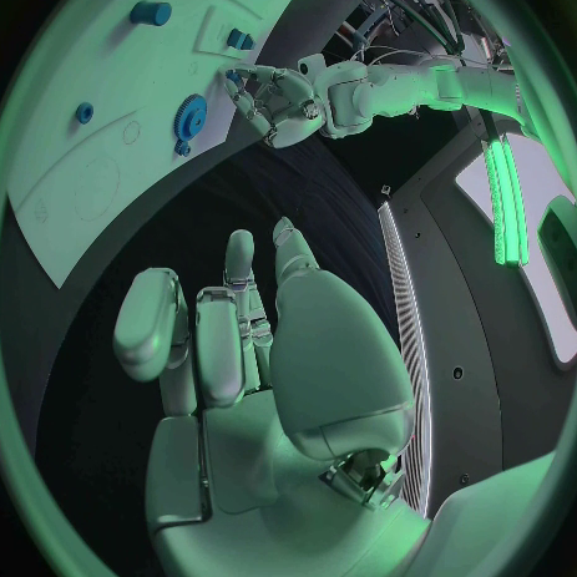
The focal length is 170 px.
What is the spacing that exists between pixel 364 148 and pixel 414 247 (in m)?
1.414

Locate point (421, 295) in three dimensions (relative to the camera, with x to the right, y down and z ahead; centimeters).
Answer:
(136.1, 5.9, 138.4)

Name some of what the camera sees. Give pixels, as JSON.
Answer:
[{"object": "gear", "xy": [190, 116]}]

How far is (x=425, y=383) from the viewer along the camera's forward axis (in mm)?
1034

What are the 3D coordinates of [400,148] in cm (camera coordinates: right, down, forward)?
(169.4, -169.2, 184.8)

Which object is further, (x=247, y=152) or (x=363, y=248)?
(x=363, y=248)

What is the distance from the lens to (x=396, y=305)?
5.396 ft

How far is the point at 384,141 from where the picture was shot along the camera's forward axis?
1.876 m

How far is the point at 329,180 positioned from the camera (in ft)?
5.697

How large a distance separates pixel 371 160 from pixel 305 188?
167.1 centimetres

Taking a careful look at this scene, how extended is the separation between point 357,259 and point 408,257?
87.8 centimetres

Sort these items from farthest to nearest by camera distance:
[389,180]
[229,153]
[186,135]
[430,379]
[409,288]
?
[389,180] → [409,288] → [430,379] → [229,153] → [186,135]

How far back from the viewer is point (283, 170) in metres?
1.256

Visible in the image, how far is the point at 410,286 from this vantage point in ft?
5.106

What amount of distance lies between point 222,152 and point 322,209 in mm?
1143

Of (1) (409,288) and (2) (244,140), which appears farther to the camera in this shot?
(1) (409,288)

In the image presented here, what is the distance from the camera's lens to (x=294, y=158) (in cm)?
144.5

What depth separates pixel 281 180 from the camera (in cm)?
118.0
